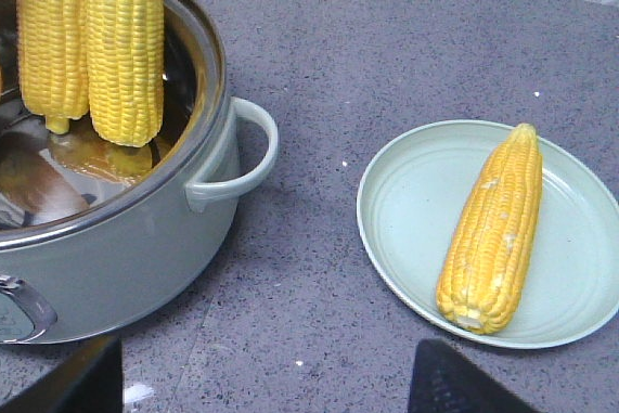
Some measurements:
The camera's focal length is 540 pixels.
[request] How far would the fingers have to move in a straight line to touch the pot (cm)? Leave out the unit.
[reply] 18.1
[request] how far is the green plate away from the gripper tips
Report lengths in cm. Leave out the unit.
[reply] 34.0
